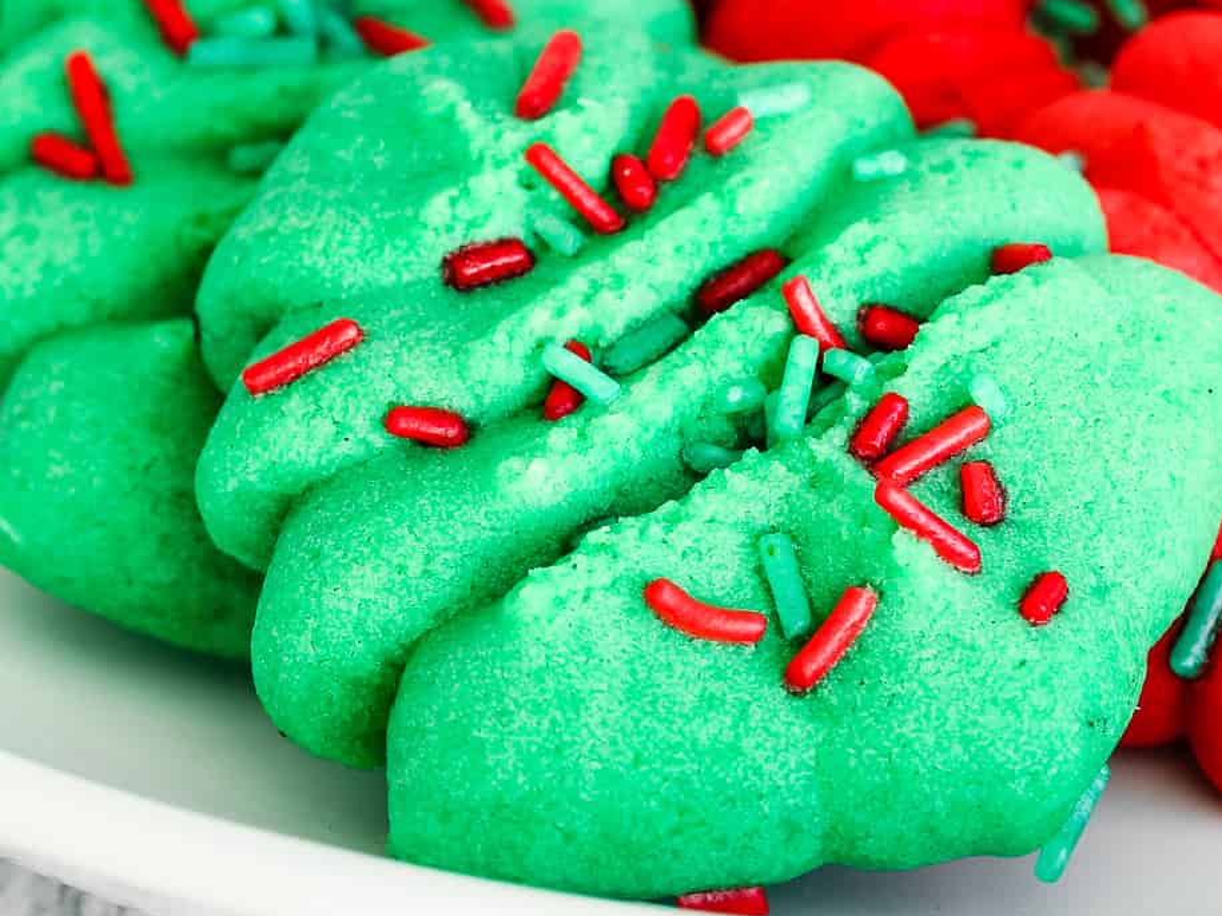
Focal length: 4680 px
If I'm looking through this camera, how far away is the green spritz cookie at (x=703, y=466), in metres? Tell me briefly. The depth is 0.185 m.
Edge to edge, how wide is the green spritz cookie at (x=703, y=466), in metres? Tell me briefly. I'd say 0.040 m.
